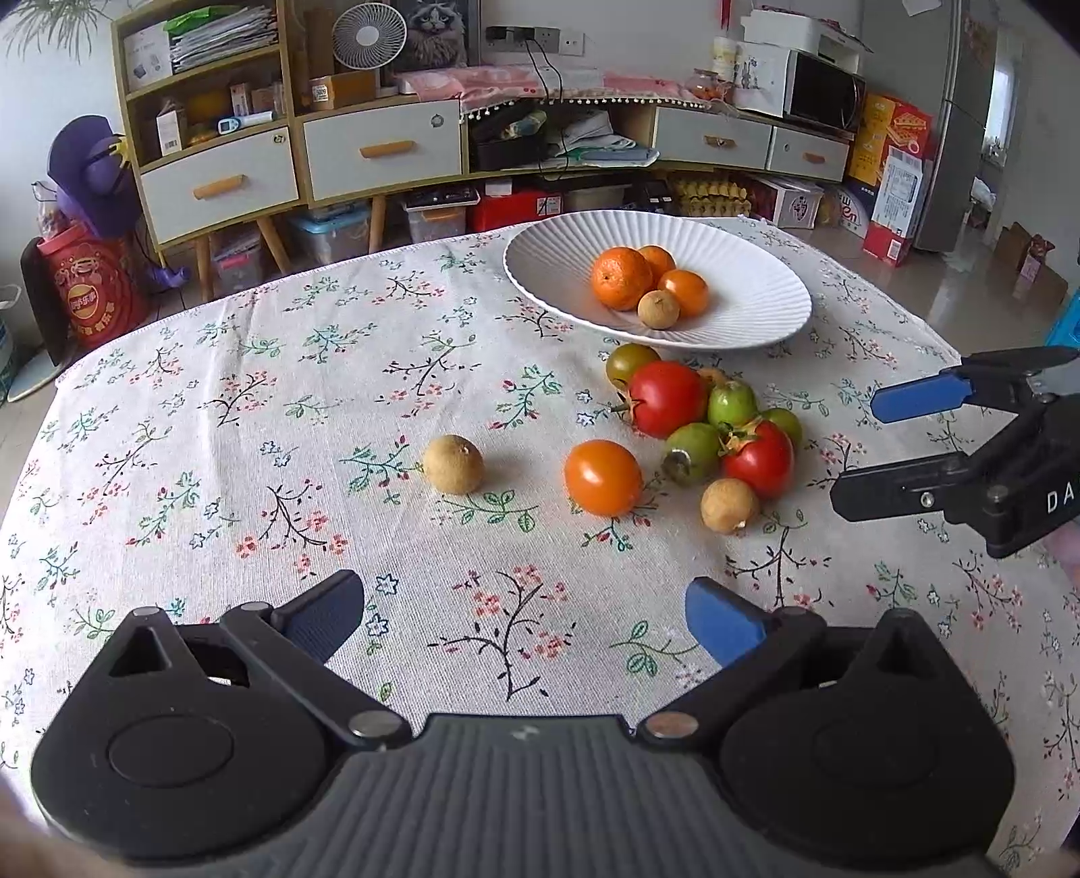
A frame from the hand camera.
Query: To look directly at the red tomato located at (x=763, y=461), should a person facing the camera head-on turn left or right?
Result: left
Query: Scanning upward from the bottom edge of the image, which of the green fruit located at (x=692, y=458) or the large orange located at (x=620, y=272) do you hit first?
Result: the green fruit
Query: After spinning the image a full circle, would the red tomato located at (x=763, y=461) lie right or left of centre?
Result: right
